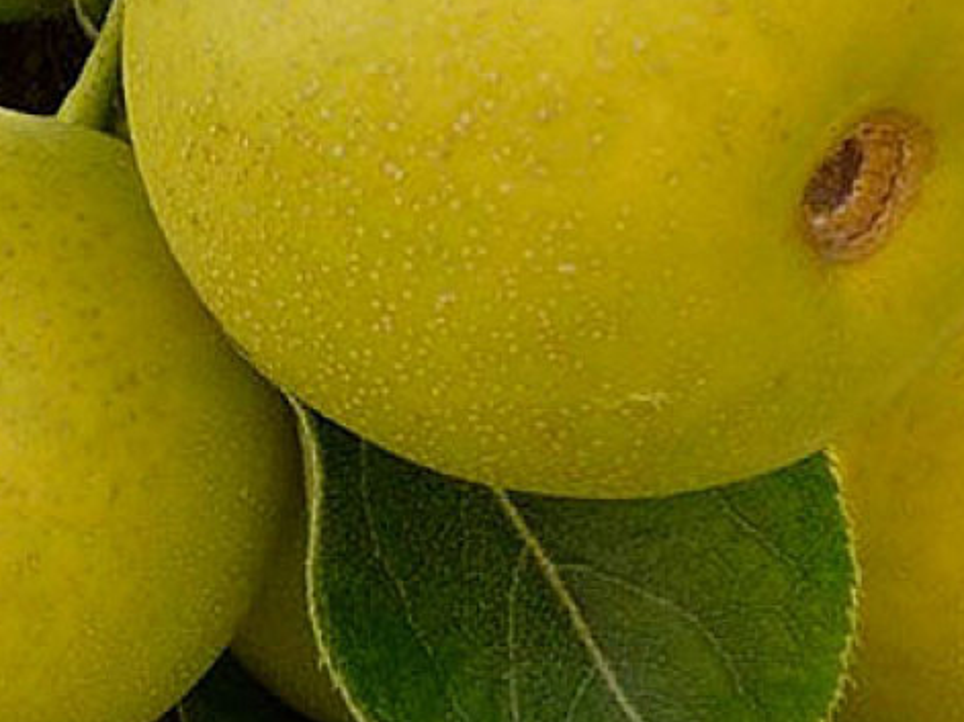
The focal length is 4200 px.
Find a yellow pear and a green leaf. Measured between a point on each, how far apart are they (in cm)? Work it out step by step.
Yellow pear: at (600, 35), depth ≈ 36.4 cm
Green leaf: at (582, 645), depth ≈ 44.7 cm
Difference in the image plane ≈ 5.9 cm
Depth difference = 44.7 − 36.4 = 8.3 cm
Straight-line distance = √(difference in the image plane² + depth difference²) = √(5.9² + 8.3²) = 10.2 cm
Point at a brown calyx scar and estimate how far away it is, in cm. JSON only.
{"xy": [866, 185], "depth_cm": 38.5}
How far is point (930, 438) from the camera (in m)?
0.49
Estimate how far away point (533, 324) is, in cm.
37.8
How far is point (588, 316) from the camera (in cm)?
37.6
